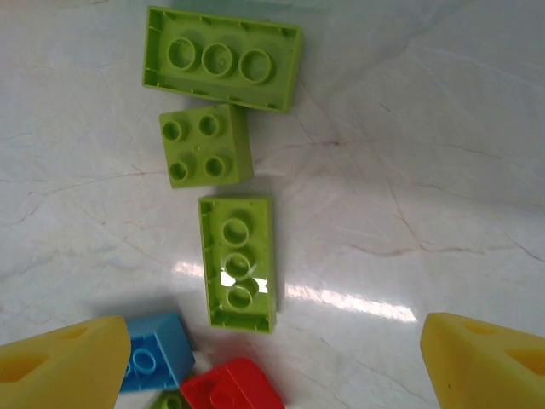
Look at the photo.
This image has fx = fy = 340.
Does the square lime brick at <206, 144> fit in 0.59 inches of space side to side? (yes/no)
No.
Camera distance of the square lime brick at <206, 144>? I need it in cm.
~13.6 centimeters.
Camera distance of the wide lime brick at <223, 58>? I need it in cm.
~13.5 centimeters.
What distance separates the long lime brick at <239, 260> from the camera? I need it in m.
~0.155 meters.
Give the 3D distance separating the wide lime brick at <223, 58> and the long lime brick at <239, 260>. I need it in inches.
~3.4 inches.
